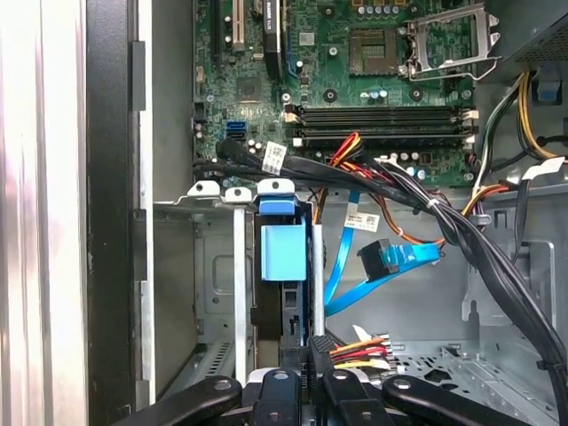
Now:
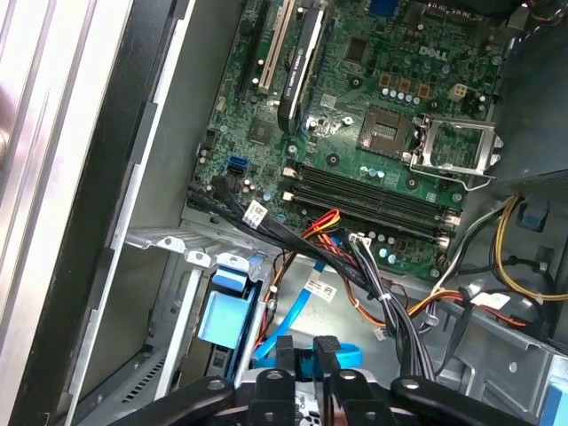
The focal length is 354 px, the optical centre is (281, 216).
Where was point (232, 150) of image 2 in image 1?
[225, 118]
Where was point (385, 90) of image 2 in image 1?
[361, 9]
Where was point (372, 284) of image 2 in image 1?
[415, 195]
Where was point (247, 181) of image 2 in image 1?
[251, 142]
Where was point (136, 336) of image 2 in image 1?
[187, 333]
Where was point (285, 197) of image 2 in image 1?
[295, 144]
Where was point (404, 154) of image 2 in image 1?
[400, 68]
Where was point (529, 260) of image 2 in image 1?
[558, 136]
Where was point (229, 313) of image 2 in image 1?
[287, 243]
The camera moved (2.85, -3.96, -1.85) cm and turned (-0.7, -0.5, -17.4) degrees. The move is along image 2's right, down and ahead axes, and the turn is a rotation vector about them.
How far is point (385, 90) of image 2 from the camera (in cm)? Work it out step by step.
Match in image 1: (361, 9)
Lens distortion: small
Without the rotation = (361, 9) rotated by (0.7, 0.5, 17.4) degrees = (424, 37)
Parallax in y = 37 − 90 = -53 px
Pixels from centre = 37 − 216 = -179 px
Depth = (focal length × move down − pixels from centre × move ahead) ÷ parallax = (354 × (-3.96) − (-179) × (-1.85)) ÷ (-53) = (-1401.84 − 331.15) ÷ (-53) = -1732.99 ÷ (-53) = 32.7 cm
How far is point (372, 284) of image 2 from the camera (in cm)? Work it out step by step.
Match in image 1: (415, 195)
Lens distortion: small
Without the rotation = (415, 195) rotated by (0.7, 0.5, 17.4) degrees = (419, 232)
Parallax in y = 232 − 284 = -52 px
Pixels from centre = 232 − 216 = 16 px
Depth = (focal length × move down − pixels from centre × move ahead) ÷ parallax = (354 × (-3.96) − 16 × (-1.85)) ÷ (-52) = (-1401.84 − (-29.6)) ÷ (-52) = -1372.24 ÷ (-52) = 26.4 cm
